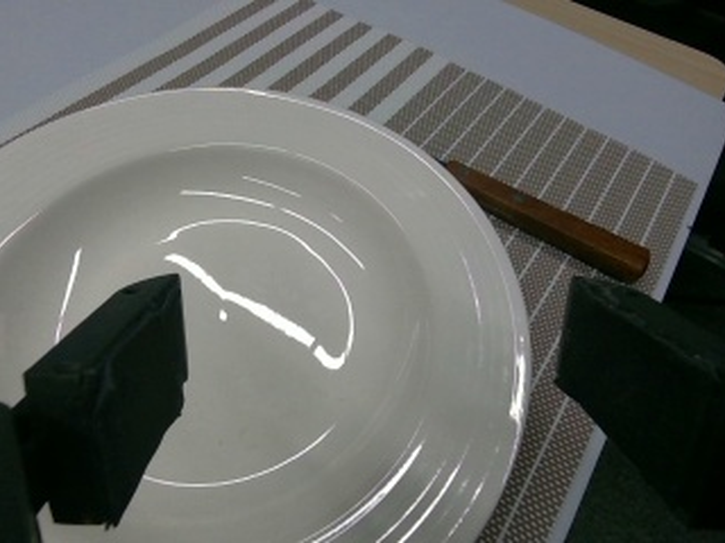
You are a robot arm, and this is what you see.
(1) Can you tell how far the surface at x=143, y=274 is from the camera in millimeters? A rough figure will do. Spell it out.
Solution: One hundred eighty-eight millimetres
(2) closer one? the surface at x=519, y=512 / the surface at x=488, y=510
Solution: The surface at x=488, y=510
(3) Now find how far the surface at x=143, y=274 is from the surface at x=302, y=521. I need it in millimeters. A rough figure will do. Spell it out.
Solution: One hundred eleven millimetres
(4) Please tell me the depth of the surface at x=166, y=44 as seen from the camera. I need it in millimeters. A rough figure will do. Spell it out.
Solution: Two hundred eighty-eight millimetres
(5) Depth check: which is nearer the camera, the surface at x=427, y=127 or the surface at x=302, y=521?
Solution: The surface at x=302, y=521
